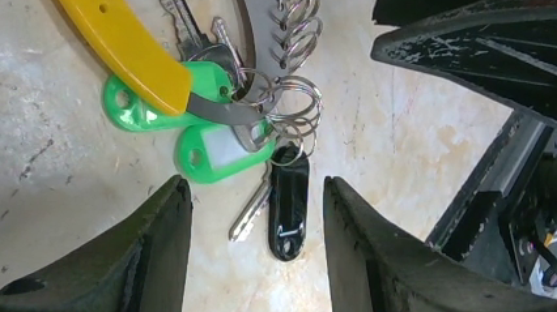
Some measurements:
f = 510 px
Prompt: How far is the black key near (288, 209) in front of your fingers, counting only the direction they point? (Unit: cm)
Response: 2.9 centimetres ahead.

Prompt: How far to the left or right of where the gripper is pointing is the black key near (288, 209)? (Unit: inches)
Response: Approximately 0.5 inches to the right.

